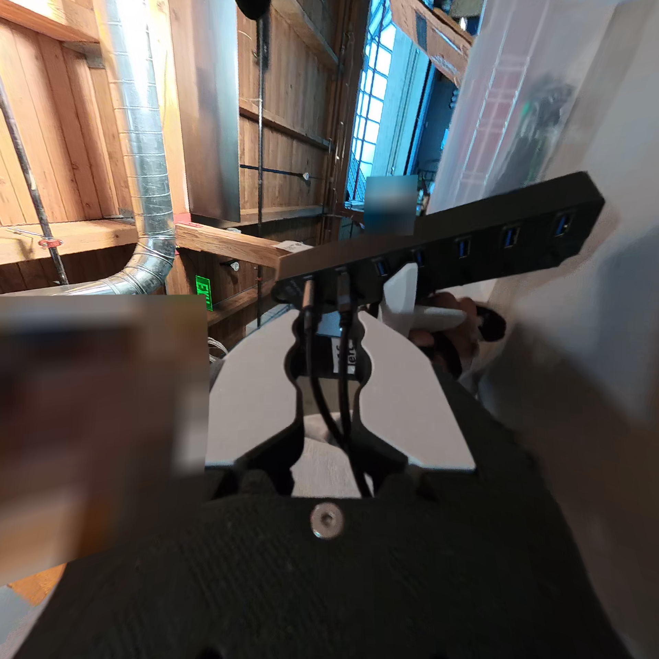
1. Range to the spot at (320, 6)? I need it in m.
4.38
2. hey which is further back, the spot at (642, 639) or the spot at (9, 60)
spot at (9, 60)
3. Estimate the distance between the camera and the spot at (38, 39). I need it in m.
1.74
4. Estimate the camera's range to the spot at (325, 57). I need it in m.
4.69
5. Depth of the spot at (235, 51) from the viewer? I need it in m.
1.90
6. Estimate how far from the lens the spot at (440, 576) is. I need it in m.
0.04
